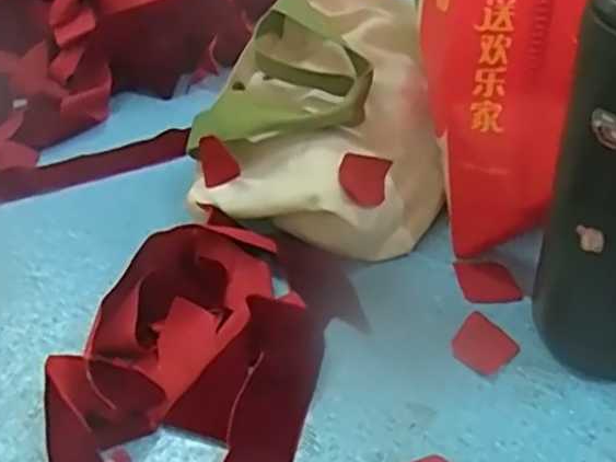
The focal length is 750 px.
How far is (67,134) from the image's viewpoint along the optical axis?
641mm

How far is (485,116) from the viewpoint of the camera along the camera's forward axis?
439mm

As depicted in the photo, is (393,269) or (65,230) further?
(65,230)

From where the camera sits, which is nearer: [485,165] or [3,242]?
[485,165]

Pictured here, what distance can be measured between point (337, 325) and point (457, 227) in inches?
3.95

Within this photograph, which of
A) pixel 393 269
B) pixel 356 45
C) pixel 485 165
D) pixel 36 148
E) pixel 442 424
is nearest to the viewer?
pixel 442 424

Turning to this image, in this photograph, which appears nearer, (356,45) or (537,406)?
(537,406)

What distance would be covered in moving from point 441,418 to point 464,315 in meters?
0.075

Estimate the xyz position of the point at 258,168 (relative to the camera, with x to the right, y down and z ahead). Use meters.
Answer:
(-0.033, -0.043, 0.513)

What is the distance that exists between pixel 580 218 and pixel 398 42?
227 mm

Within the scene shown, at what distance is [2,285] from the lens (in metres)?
0.506

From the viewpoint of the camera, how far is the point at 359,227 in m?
0.466

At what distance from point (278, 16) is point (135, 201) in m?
0.178

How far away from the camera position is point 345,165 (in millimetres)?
470

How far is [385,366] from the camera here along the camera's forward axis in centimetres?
43.4

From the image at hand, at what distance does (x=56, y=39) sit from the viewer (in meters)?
0.681

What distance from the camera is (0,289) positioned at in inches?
19.83

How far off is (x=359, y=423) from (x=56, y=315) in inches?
8.21

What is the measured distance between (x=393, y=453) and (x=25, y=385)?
8.48 inches

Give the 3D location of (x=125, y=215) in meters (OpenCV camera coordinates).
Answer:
(-0.133, -0.012, 0.551)

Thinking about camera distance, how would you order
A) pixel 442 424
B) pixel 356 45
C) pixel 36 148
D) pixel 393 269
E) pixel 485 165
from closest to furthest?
pixel 442 424 < pixel 485 165 < pixel 393 269 < pixel 356 45 < pixel 36 148

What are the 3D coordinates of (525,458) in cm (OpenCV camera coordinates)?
(11.1, 11.5, 38.4)

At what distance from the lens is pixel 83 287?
0.499 m
